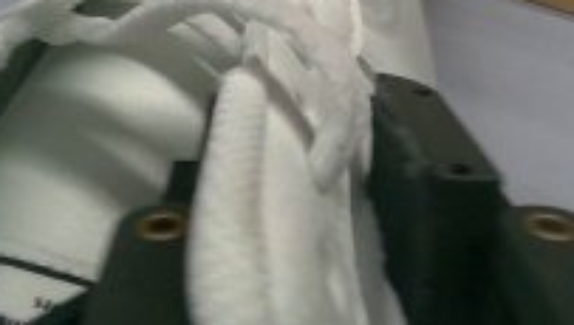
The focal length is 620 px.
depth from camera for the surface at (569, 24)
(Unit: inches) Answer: 8.6 inches
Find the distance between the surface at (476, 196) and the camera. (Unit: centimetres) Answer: 7.7 centimetres
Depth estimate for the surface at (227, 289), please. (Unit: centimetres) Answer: 6.6 centimetres
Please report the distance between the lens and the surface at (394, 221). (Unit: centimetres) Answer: 8.8 centimetres
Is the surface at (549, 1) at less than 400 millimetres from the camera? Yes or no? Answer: Yes
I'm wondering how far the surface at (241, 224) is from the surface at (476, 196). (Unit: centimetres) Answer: 2.9 centimetres
